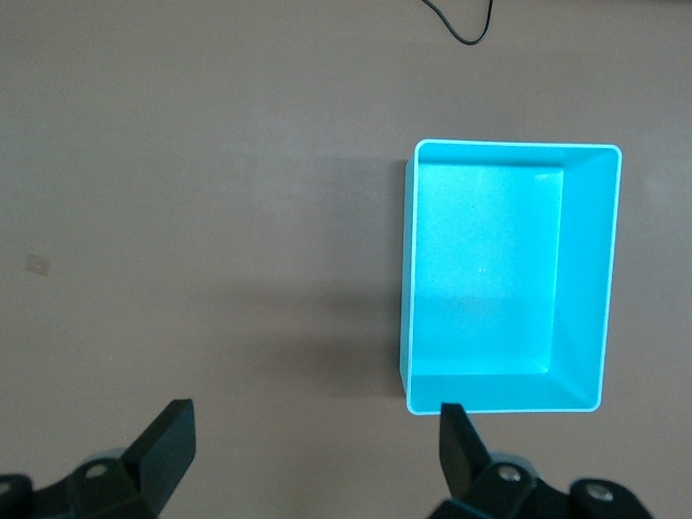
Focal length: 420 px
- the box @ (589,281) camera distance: 535 millimetres.
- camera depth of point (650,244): 599 millimetres.
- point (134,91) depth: 541 millimetres.
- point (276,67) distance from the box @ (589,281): 494 millimetres.
